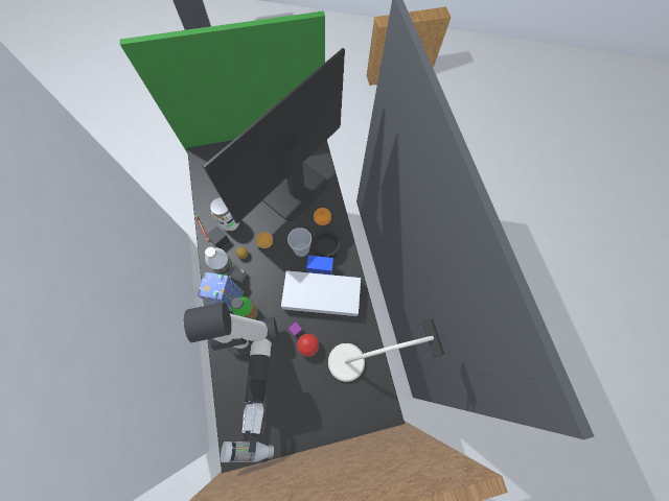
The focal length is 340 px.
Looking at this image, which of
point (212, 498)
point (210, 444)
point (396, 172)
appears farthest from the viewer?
point (210, 444)

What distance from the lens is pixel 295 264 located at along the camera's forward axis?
1163 mm

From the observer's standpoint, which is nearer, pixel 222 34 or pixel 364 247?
pixel 222 34

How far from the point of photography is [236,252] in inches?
44.80

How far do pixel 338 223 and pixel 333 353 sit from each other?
1.457 feet

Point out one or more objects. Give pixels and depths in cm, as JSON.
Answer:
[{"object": "block", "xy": [319, 265], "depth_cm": 109.2}, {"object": "box", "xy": [321, 293], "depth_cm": 108.2}, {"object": "bottle", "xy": [218, 261], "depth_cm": 101.7}]

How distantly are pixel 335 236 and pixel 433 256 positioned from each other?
325 mm

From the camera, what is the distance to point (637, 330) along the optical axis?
188.4cm

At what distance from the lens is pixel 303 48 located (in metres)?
1.037

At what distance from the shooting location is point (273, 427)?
3.252 ft

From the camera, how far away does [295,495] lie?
607mm

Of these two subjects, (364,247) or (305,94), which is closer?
(305,94)

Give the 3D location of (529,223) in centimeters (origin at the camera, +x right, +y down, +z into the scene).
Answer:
(119.1, -16.3, 209.3)

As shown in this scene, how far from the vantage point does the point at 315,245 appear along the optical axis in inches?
44.77

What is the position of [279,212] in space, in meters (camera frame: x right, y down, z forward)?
(-0.195, -0.136, 1.218)

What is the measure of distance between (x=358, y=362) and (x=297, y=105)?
76.1 centimetres

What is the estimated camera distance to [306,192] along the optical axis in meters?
1.249

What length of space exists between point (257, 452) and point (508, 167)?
2.176 metres
